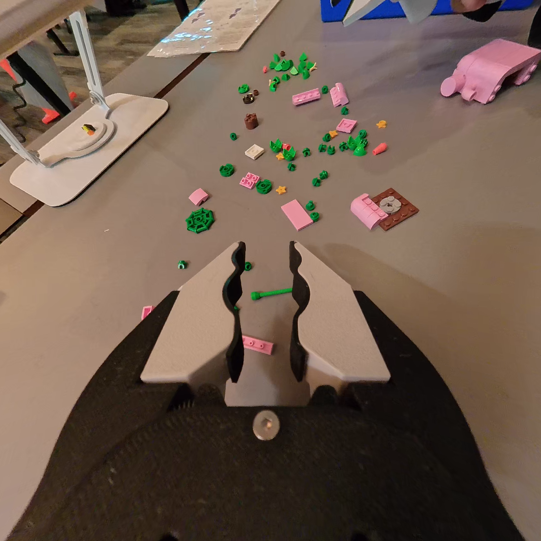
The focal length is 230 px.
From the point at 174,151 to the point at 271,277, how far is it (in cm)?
22.8

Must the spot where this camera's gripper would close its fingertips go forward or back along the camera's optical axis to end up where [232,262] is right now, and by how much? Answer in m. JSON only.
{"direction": "back", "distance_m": 0.039}

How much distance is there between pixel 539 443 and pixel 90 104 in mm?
669

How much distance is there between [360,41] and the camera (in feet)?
1.062

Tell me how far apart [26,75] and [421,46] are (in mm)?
1971

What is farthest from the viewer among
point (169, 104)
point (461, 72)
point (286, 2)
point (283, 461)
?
point (286, 2)

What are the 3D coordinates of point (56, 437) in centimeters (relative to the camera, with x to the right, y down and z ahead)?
(-15.3, 12.0, 16.2)

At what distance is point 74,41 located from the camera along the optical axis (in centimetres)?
309.9

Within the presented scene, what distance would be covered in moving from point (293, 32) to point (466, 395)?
53.6 centimetres

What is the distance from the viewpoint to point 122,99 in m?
0.382

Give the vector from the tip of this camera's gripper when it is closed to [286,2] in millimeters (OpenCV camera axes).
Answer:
(31, -504, 287)

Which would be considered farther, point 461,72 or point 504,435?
point 461,72

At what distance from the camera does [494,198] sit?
179mm

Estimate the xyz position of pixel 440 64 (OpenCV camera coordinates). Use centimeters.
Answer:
(20.0, -24.2, 26.6)

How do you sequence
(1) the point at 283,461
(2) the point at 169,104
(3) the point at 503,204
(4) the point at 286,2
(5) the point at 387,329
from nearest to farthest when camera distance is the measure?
(1) the point at 283,461, (5) the point at 387,329, (3) the point at 503,204, (2) the point at 169,104, (4) the point at 286,2

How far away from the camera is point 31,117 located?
2274 millimetres

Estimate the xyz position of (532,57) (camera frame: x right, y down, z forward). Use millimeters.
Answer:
(234, -190, 202)

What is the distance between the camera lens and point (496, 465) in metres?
0.115

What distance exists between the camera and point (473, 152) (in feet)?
0.664

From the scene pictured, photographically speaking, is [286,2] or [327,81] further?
[286,2]

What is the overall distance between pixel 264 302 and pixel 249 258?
44 millimetres

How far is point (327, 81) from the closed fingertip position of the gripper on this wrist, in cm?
28.3

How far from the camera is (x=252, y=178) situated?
23.6cm

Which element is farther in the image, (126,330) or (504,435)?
(126,330)

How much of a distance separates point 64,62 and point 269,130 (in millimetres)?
4353

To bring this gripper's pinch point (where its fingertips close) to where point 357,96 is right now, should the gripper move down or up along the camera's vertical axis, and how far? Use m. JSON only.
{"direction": "up", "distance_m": 0.192}

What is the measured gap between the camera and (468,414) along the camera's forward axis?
4.95 inches
